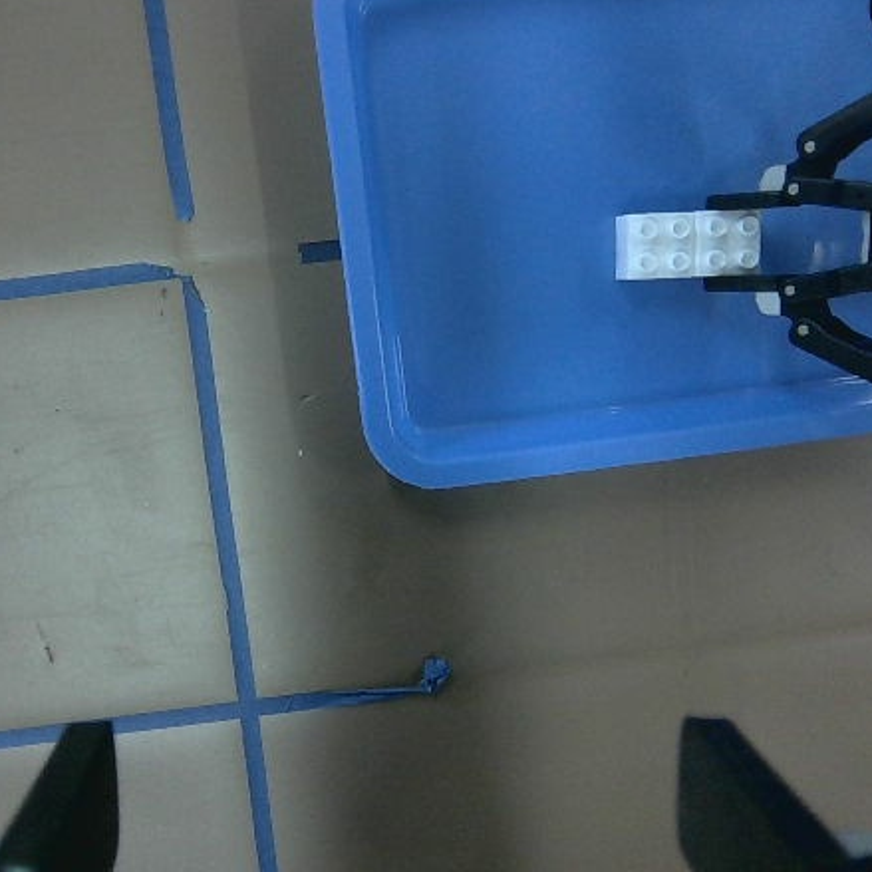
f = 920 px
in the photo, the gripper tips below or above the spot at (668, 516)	below
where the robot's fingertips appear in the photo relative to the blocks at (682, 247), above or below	below
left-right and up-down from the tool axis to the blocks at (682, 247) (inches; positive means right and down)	(6.2, -3.9)
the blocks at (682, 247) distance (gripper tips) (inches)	14.1
